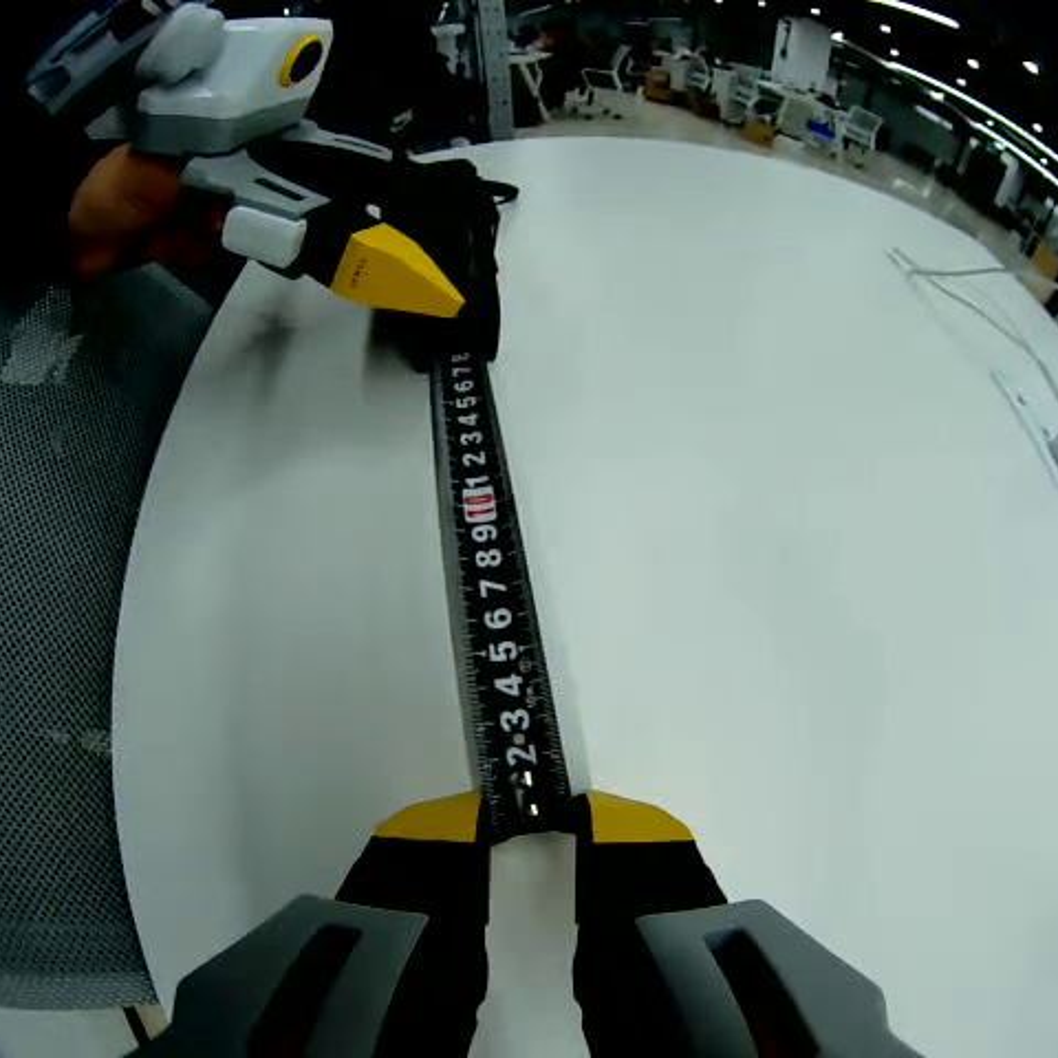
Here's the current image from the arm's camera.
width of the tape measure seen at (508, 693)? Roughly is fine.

approx. 23 millimetres

